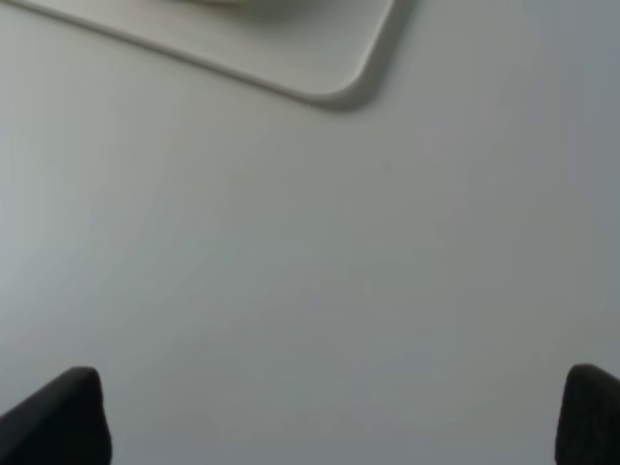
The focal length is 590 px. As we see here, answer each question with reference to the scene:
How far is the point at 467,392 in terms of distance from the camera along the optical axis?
0.365 metres

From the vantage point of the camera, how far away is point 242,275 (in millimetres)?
390

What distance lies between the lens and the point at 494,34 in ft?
1.528

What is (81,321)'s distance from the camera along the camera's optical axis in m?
0.376

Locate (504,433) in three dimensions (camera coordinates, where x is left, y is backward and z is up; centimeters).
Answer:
(-11.5, -35.7, -11.9)

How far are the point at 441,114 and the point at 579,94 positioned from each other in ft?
0.351

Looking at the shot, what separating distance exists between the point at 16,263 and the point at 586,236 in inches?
14.95

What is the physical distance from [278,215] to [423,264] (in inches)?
4.10

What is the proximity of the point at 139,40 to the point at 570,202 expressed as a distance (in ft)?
1.105

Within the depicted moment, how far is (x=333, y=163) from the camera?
42.2 cm

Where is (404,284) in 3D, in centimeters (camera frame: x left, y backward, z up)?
(-6.1, -39.0, -3.3)

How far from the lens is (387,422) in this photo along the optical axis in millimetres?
357

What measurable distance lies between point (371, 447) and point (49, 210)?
0.853ft

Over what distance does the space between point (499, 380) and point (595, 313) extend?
80 mm

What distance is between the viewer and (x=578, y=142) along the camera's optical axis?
17.02 inches

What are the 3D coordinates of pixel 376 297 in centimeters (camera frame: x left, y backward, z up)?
(-4.2, -38.6, -4.1)

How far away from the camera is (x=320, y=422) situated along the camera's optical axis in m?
0.356

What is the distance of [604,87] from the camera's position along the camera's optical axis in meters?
0.450
